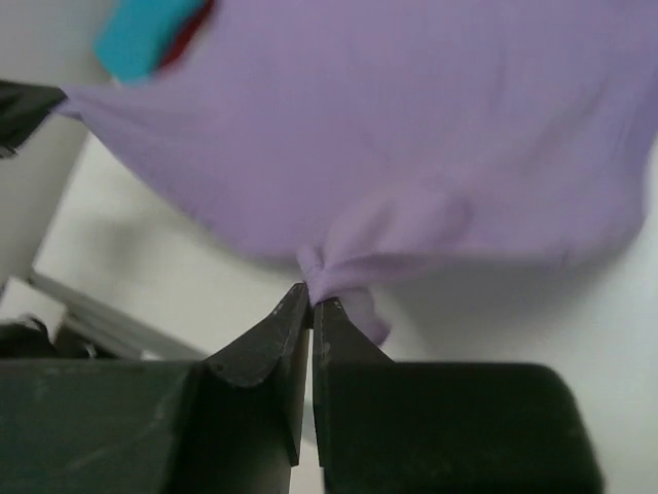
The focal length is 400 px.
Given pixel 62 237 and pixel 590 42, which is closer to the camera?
pixel 590 42

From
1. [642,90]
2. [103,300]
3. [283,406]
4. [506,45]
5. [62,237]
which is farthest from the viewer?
[62,237]

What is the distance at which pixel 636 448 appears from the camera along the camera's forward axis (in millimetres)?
284

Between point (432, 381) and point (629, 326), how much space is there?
350mm

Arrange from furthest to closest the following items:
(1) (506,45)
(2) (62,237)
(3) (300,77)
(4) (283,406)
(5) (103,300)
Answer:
(2) (62,237), (5) (103,300), (3) (300,77), (1) (506,45), (4) (283,406)

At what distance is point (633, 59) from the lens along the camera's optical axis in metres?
0.340

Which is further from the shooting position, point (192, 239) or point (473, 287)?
point (192, 239)

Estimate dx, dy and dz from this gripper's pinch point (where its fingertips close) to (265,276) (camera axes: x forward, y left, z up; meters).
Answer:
(0.313, 0.066, -0.010)

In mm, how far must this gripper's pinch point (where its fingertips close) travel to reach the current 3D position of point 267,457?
85

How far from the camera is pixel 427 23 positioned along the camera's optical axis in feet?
1.387

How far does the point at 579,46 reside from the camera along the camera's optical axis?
1.175 feet

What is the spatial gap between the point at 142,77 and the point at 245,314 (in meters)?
0.443

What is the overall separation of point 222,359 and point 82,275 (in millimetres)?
650

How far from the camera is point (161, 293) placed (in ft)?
1.745

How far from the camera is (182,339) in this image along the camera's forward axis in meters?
0.498

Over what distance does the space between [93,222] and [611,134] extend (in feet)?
2.264

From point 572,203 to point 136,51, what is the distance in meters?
0.663

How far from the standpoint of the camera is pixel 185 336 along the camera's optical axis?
496 mm

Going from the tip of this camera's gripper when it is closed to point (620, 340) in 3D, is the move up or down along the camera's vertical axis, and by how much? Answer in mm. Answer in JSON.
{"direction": "down", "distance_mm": 50}

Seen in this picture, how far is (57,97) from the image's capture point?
1.318 feet

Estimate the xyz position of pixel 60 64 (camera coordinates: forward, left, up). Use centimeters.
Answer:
(68.2, 46.2, 32.4)

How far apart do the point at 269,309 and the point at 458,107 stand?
28.5 cm

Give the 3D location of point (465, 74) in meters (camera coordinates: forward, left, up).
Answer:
(0.391, -0.133, 0.175)

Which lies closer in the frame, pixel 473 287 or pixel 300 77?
pixel 473 287

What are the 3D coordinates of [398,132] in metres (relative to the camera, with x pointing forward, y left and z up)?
(0.406, -0.070, 0.122)

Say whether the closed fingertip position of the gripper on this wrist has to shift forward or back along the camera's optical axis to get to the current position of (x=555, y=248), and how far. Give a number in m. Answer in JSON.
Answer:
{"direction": "forward", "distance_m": 0.174}

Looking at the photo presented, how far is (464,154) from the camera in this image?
0.369 metres
